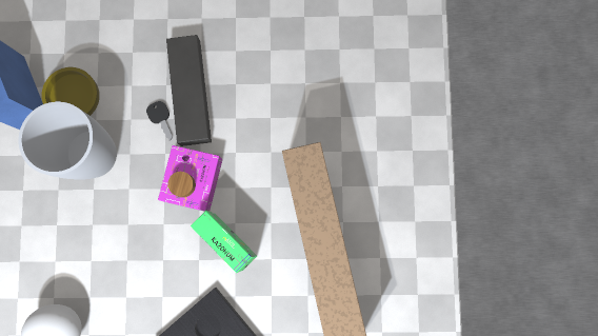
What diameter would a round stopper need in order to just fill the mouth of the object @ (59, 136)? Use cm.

6.8

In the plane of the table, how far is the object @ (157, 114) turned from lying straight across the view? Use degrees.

65

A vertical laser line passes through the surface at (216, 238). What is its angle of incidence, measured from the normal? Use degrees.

0

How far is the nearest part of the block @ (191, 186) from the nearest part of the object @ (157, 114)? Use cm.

1.3

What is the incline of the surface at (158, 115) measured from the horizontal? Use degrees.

0

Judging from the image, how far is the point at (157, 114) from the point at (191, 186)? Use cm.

10.8

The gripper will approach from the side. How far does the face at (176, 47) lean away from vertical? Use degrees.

90

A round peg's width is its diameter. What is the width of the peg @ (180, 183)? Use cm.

2.7

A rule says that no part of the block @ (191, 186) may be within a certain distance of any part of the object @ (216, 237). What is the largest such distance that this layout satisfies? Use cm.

0.6

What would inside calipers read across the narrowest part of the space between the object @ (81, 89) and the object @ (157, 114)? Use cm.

5.8

